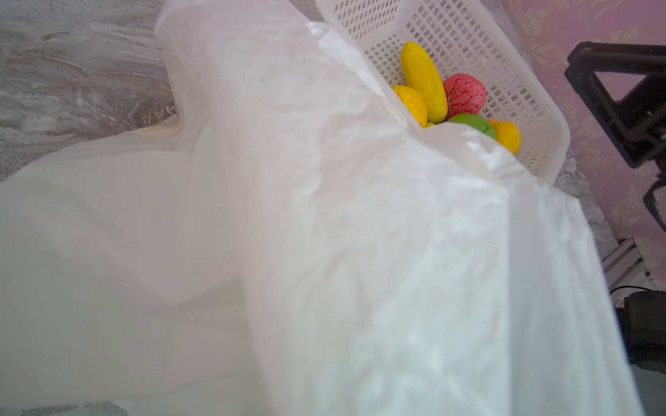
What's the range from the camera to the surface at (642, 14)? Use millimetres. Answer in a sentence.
The estimated depth of the surface at (642, 14) from the camera is 496 mm.

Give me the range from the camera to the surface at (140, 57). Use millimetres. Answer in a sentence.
The estimated depth of the surface at (140, 57) from the camera is 300 mm.

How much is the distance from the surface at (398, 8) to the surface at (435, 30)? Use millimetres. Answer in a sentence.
A straight line from the surface at (398, 8) to the surface at (435, 30) would be 70 mm long.

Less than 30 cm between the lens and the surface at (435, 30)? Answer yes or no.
No.

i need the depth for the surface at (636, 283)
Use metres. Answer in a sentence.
The surface at (636, 283) has a depth from the camera of 0.552 m.

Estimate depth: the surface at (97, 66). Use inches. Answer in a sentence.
From the viewpoint of this photo, the surface at (97, 66) is 11.1 in away.

